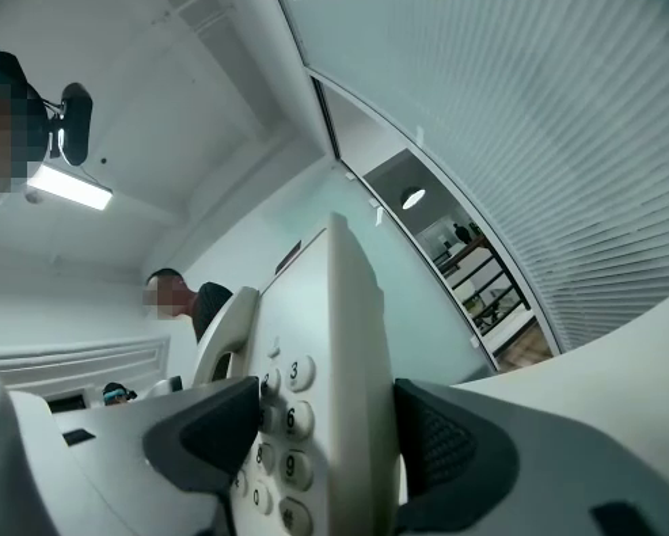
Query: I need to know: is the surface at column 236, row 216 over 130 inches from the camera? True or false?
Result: False.
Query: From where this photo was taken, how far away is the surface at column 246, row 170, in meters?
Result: 1.856 meters.
